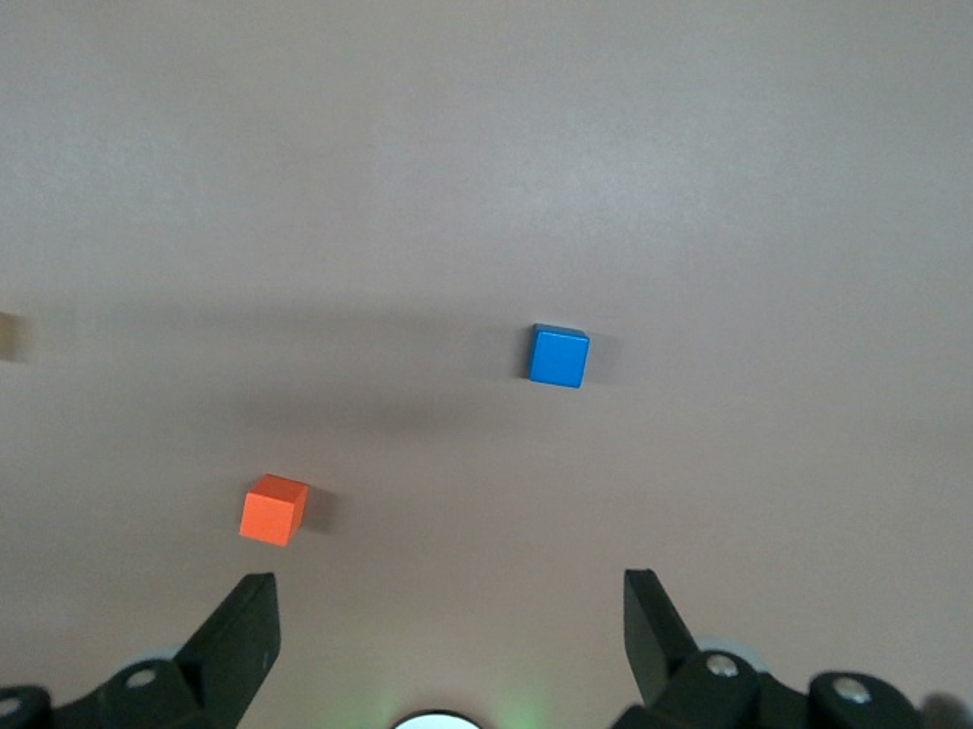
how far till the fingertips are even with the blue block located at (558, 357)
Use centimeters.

40.0 centimeters

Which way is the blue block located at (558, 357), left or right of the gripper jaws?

Right

